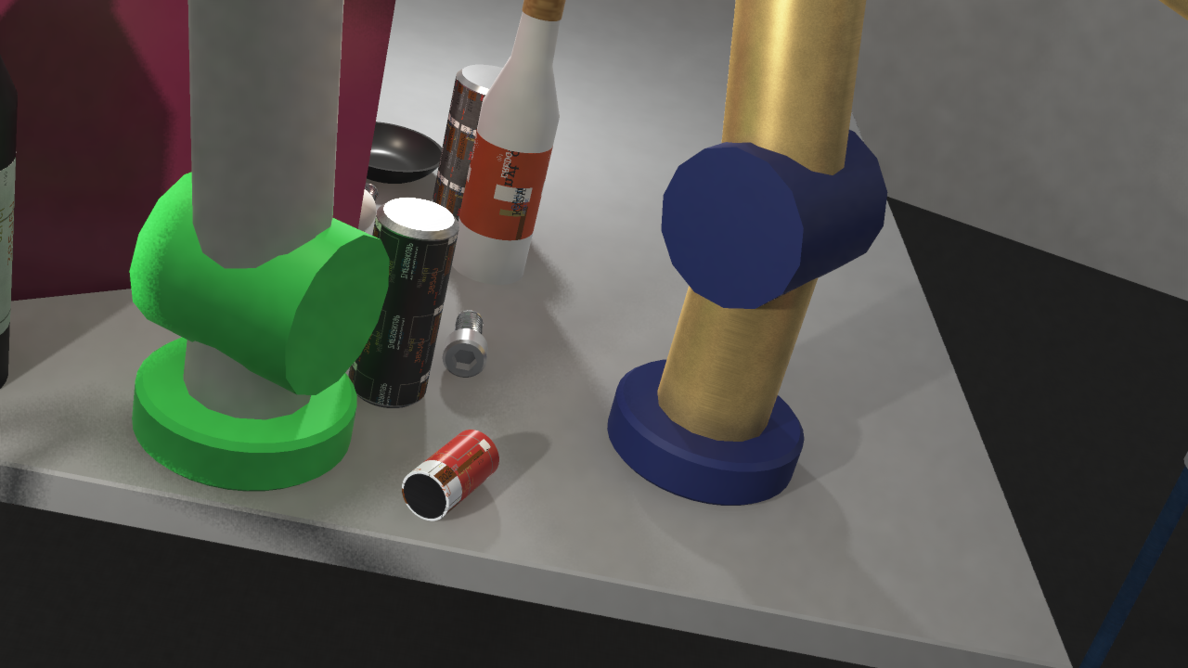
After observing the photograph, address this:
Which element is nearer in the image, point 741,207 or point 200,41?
point 200,41

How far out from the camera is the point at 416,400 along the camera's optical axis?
0.958 metres

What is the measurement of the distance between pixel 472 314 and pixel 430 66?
0.567m

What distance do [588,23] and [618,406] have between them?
3.048 feet

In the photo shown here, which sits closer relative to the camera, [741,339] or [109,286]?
[741,339]

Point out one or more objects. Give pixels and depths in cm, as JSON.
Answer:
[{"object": "bottle", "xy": [511, 154], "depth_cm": 108.1}, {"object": "bolt", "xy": [466, 346], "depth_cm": 99.3}]

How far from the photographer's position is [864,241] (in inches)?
36.05

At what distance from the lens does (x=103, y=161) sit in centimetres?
94.6

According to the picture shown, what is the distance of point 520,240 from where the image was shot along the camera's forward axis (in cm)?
112.6

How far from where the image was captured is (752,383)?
0.927m

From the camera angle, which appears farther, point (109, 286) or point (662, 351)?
point (662, 351)

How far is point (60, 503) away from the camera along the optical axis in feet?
2.726

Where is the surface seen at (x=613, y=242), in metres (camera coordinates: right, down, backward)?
(0.017, -0.080, -1.254)

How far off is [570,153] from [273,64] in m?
0.703

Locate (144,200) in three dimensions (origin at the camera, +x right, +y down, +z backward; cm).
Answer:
(-30.7, -9.1, -97.8)

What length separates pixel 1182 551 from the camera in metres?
2.764

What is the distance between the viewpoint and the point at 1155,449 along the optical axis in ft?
10.173

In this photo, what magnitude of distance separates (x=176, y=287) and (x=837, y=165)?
1.300ft
